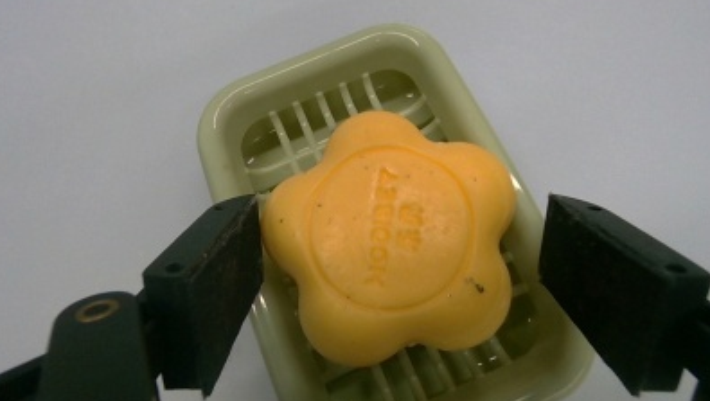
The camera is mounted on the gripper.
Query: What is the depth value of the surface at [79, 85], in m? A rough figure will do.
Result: Around 0.17 m
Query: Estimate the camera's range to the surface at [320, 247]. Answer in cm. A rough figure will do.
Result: Around 8 cm
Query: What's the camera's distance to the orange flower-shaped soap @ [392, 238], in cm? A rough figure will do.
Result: Around 7 cm
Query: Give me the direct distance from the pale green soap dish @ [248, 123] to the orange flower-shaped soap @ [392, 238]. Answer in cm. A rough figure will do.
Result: Around 8 cm
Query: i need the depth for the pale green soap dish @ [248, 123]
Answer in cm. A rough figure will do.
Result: Around 13 cm
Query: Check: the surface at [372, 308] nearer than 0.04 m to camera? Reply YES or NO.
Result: NO
